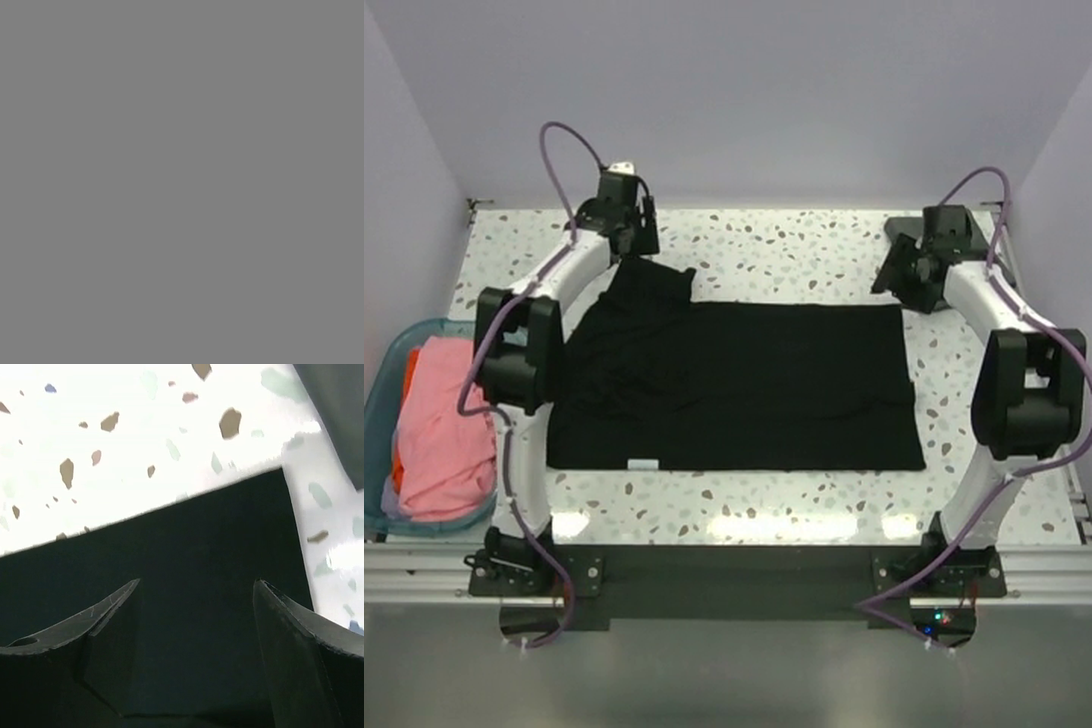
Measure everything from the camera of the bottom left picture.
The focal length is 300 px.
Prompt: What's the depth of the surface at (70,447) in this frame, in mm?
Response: Roughly 244 millimetres.

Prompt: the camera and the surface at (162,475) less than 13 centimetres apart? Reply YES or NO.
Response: NO

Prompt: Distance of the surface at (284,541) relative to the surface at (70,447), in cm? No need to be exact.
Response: roughly 18 centimetres

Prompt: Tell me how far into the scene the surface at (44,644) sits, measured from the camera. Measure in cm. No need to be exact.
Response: It's 7 centimetres away.

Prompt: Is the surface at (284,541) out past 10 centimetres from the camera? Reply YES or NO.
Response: YES

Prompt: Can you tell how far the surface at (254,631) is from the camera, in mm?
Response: Looks like 230 millimetres.

